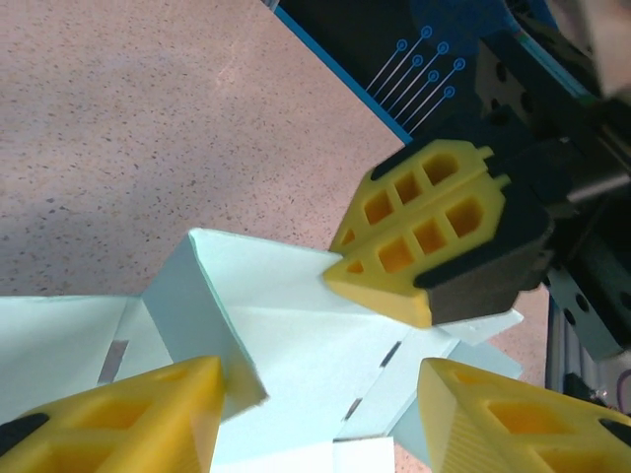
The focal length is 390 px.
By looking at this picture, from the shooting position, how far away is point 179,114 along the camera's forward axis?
37.6 centimetres

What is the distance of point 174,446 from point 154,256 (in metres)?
0.230

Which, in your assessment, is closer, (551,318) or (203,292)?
(203,292)

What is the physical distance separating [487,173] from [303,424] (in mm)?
167

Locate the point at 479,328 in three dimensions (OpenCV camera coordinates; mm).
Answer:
(87, 49, 203)

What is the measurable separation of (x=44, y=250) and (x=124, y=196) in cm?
7.0

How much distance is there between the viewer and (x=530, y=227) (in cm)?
9.9

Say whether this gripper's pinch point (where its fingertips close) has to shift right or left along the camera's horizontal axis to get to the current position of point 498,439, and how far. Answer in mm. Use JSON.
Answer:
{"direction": "right", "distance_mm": 26}

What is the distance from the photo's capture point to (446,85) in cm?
62.4

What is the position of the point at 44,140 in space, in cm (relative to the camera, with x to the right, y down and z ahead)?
(-19.9, -7.0, 28.0)

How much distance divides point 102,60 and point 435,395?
0.411m

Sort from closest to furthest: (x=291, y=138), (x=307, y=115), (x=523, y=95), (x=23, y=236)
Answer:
(x=523, y=95) → (x=23, y=236) → (x=291, y=138) → (x=307, y=115)

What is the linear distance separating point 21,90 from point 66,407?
1.068 ft

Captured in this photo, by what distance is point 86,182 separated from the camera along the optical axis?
0.279 meters

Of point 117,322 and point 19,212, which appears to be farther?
point 19,212

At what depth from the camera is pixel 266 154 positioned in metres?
0.415

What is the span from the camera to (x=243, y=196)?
0.359 m

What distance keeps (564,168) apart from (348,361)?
13.1 centimetres

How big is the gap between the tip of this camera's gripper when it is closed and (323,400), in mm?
124

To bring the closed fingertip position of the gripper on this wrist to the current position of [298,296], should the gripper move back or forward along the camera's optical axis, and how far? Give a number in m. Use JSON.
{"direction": "forward", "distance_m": 0.046}

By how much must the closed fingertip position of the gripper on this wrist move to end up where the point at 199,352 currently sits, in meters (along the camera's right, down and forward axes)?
(-0.031, -0.005, 0.005)

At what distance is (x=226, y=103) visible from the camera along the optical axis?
428mm

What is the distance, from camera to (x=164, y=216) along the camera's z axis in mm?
299

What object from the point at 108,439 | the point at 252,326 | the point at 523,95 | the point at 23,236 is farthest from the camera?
the point at 23,236

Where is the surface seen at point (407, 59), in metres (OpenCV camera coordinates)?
(0.154, -0.295, 0.638)

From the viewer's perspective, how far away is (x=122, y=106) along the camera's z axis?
1.119 ft

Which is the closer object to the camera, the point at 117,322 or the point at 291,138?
the point at 117,322
